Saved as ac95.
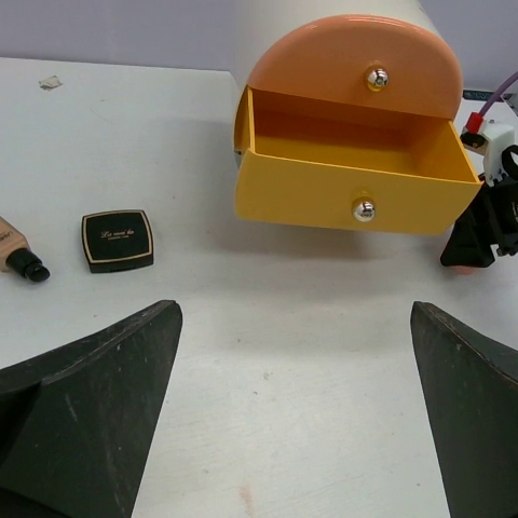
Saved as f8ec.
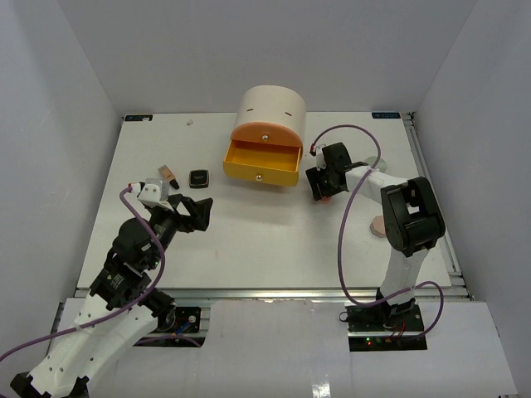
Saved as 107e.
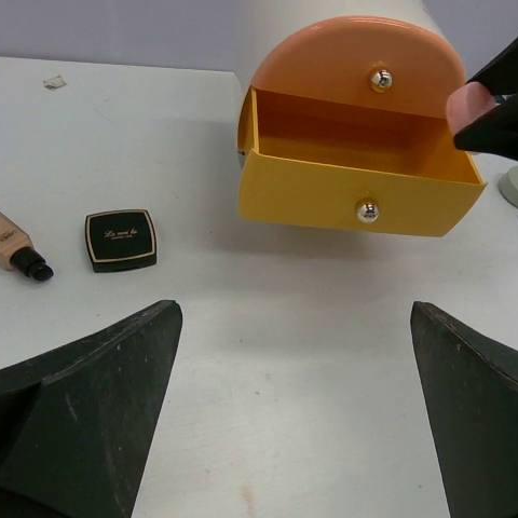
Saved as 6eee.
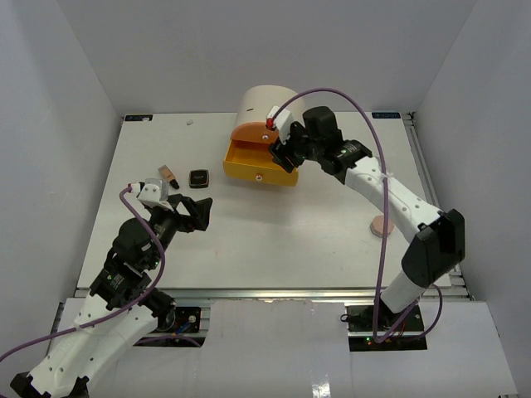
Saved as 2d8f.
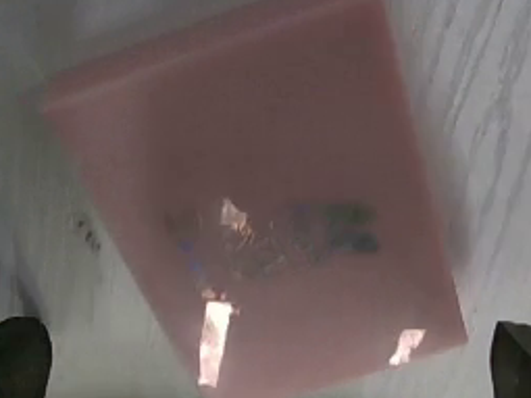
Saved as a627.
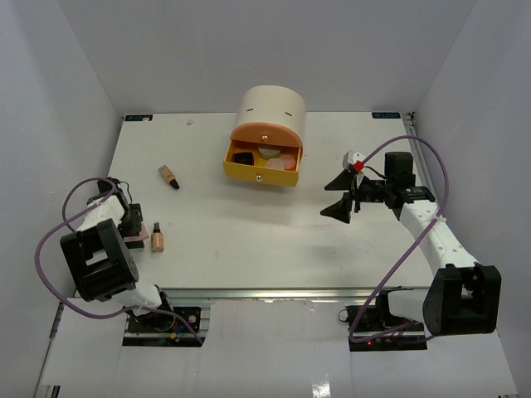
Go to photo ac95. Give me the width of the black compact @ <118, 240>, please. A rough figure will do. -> Around 0.06 m, I'd say.
